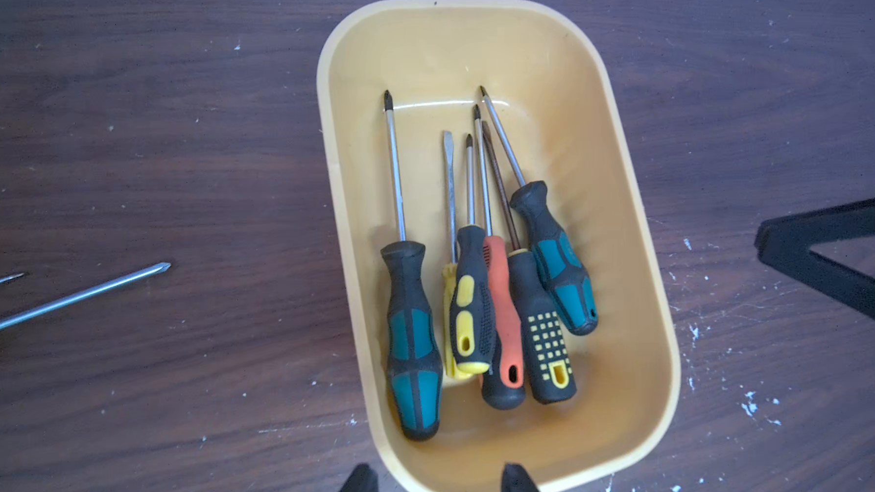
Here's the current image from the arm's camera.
Q: If this image were shown on a transparent display and viewed from its front, is the teal screwdriver at (413, 363) to the right or left of the yellow flat-blade screwdriver at (547, 363)?
(1) right
(2) left
A: (2)
Q: Starting at the teal screwdriver at (413, 363) in the picture, which horizontal direction leads away from the yellow flat-blade screwdriver at (547, 363), left or right?
(1) right
(2) left
A: (2)
